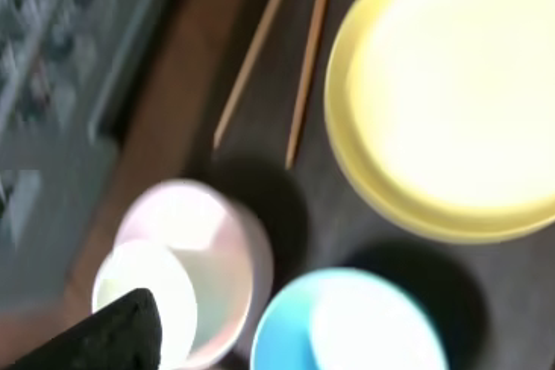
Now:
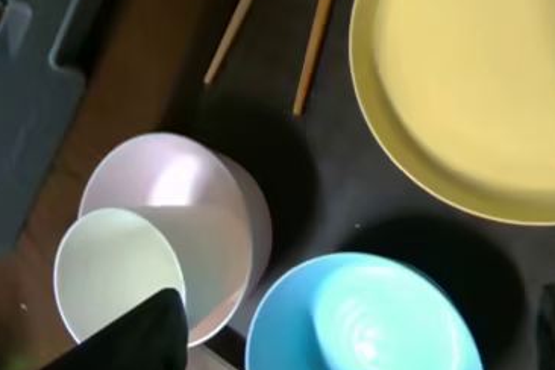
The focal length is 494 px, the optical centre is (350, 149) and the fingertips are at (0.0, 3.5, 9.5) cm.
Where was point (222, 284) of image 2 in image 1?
[228, 311]
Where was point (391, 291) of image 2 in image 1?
[375, 305]
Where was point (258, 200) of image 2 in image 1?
[260, 238]
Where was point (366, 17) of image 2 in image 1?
[341, 70]
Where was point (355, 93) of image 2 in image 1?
[333, 135]
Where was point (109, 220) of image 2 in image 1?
[139, 252]
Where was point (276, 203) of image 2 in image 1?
[277, 243]
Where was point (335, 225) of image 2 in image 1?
[325, 255]
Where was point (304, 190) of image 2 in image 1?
[298, 230]
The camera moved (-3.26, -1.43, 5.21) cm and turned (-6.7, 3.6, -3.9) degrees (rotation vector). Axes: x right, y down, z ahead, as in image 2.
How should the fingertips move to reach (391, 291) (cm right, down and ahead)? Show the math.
Match in image 1: (375, 305)
Lens distortion: small
Without the rotation = (375, 305) rotated by (6.7, -3.6, 3.9) degrees = (335, 244)
Disparity in x = 335 - 391 = -56 px
Pixels from centre = 335 - 350 = -15 px
Depth = (focal length · move right - pixels from centre · move ahead) / disparity = (494 · (-3.26) - (-15) · 5.21) / (-56) = (-1610.44 - (-78.15)) / (-56) = -1532.29 / (-56) = 27.4 cm
Right of the camera = (x - centre x) · depth / focal length = (391 - 350) · 27.4 / 494 = 2.3 cm
Down from the camera = (y - centre y) · depth / focal length = (291 - 149) · 27.4 / 494 = 7.9 cm
Offset = (right, down, depth) - fingertips = (2.3, 7.9, 27.4) - (0.0, 3.5, 9.5) = (2.3, 4.4, 17.9) cm
Between the fingers? no
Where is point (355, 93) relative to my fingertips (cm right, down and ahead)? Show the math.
Match in image 1: (333, 135)
Lens distortion: small
Without the rotation = (333, 135) rotated by (6.7, -3.6, 3.9) degrees = (304, 74)
Disparity in x = 304 - 355 = -51 px
Pixels from centre = 304 - 350 = -46 px
Depth = (focal length · move right - pixels from centre · move ahead) / disparity = (494 · (-3.26) - (-46) · 5.21) / (-51) = (-1610.44 - (-239.66)) / (-51) = -1370.78 / (-51) = 26.9 cm
Right of the camera = (x - centre x) · depth / focal length = (355 - 350) · 26.9 / 494 = 0.3 cm
Down from the camera = (y - centre y) · depth / focal length = (93 - 149) · 26.9 / 494 = -3.0 cm
Offset = (right, down, depth) - fingertips = (0.3, -3.0, 26.9) - (0.0, 3.5, 9.5) = (0.3, -6.5, 17.4) cm
Between the fingers? no
